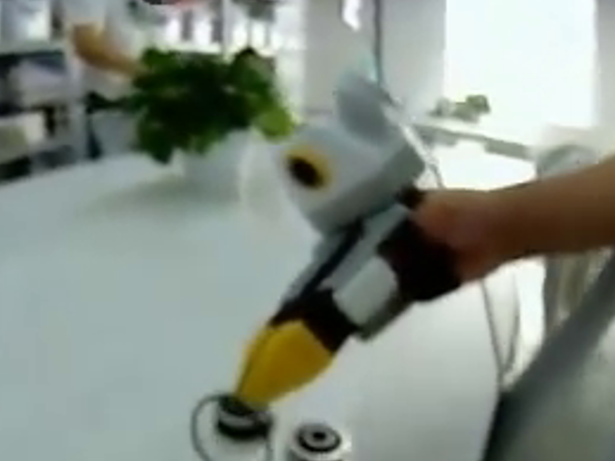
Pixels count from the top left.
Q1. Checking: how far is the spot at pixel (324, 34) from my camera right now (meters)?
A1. 5.308m.

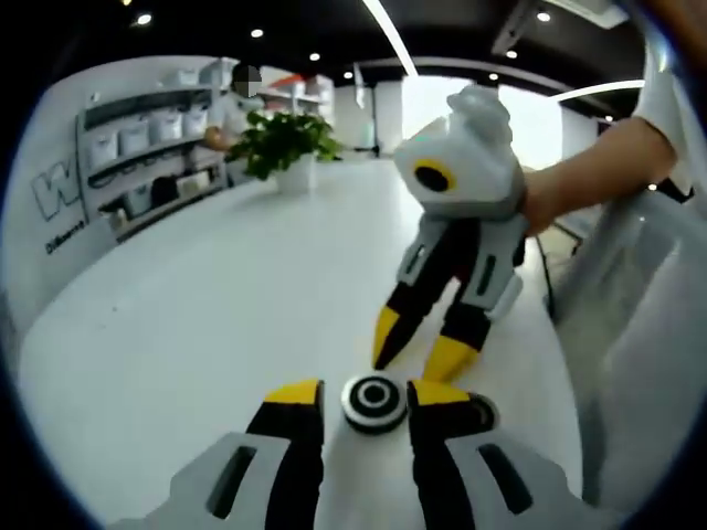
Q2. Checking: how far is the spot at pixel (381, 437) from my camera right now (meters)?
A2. 0.120m.

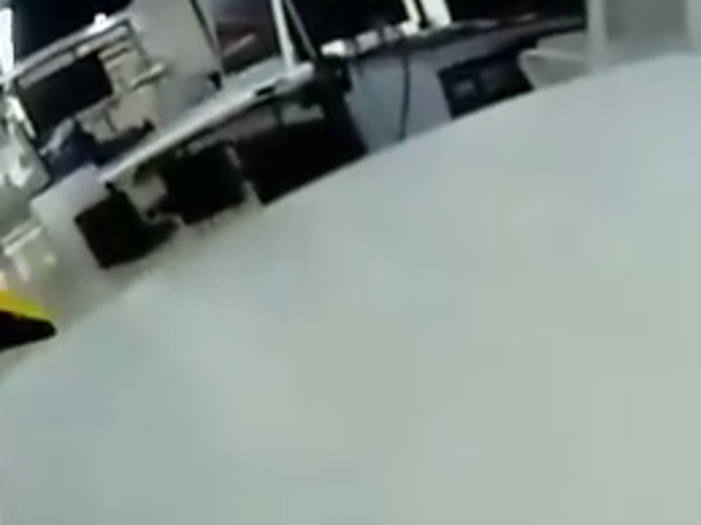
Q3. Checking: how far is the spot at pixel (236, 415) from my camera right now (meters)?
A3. 0.264m.

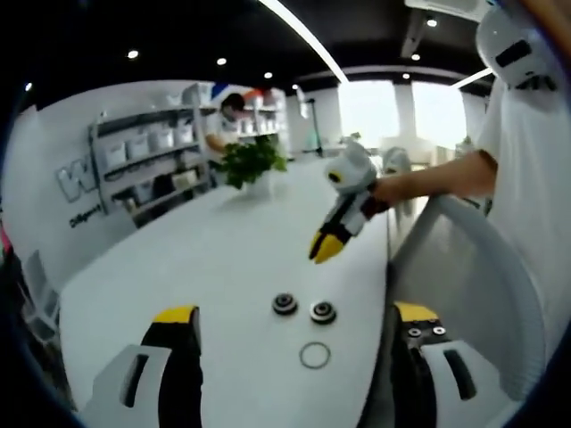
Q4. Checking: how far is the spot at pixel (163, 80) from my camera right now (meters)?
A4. 1.900m.

